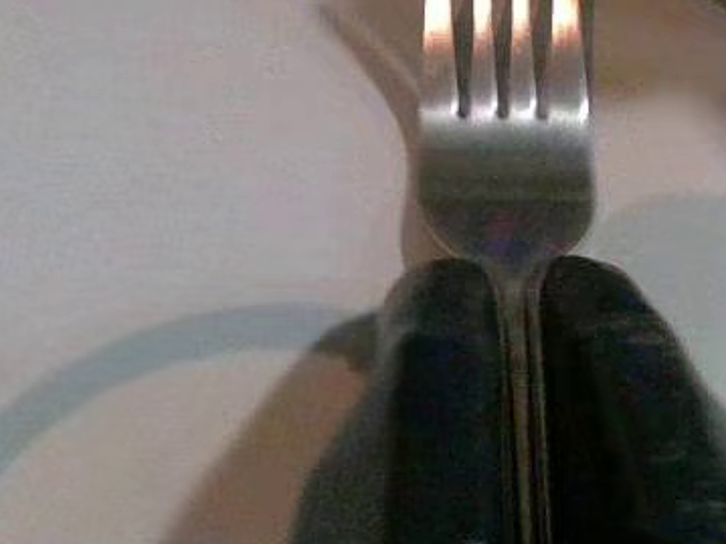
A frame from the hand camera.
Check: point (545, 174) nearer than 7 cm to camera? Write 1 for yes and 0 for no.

0

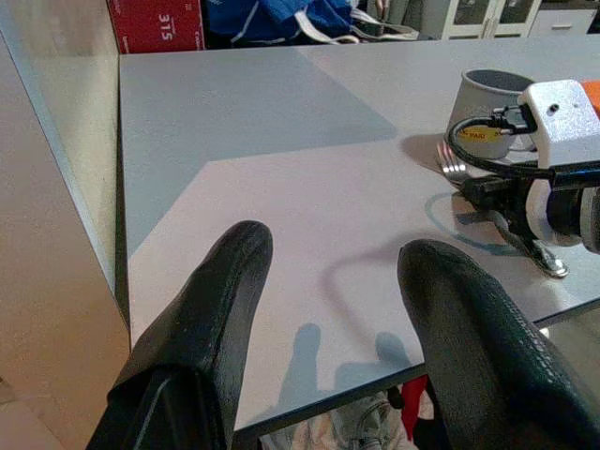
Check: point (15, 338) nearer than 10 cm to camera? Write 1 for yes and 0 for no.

0

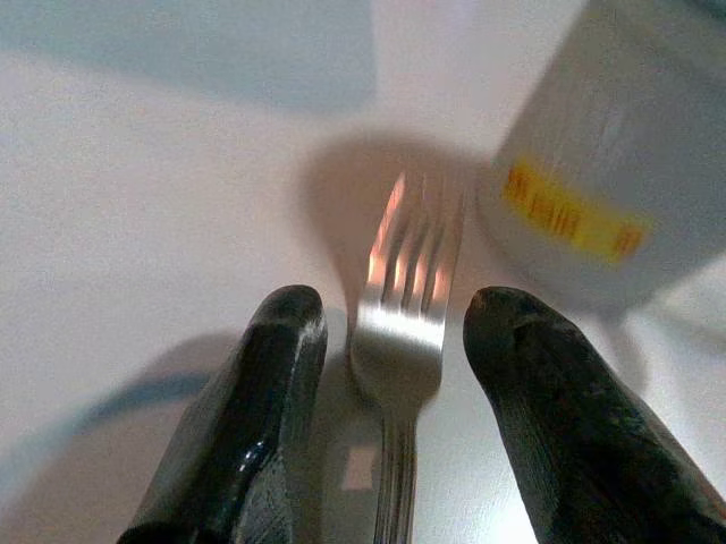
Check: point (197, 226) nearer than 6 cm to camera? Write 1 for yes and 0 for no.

0

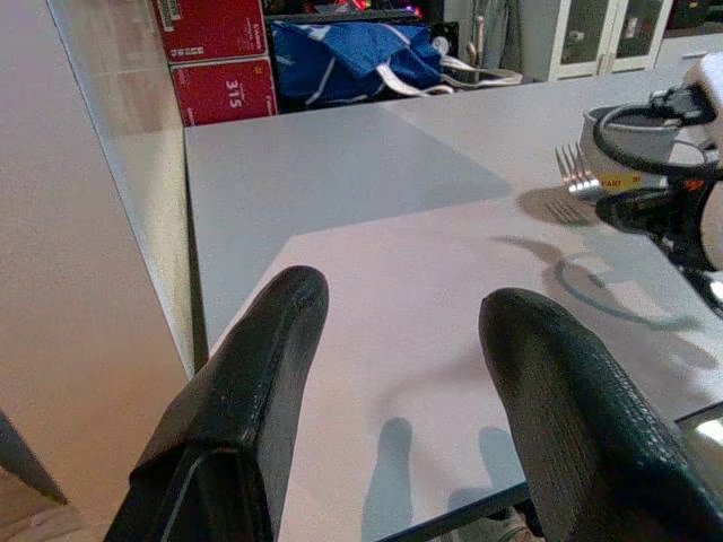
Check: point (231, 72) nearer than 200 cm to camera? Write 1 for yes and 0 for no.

1

